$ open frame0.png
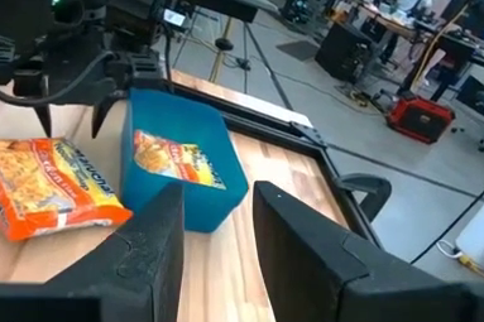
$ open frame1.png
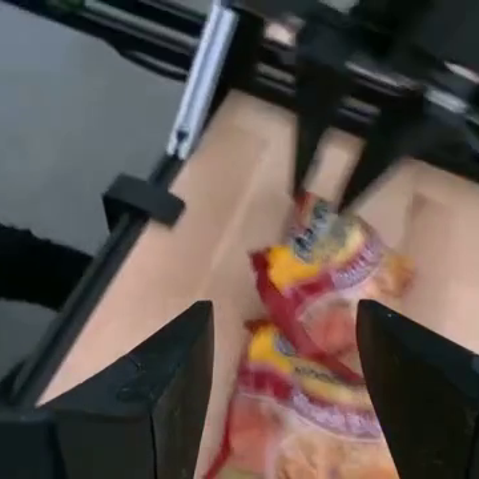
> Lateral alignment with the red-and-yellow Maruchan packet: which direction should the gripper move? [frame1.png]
right
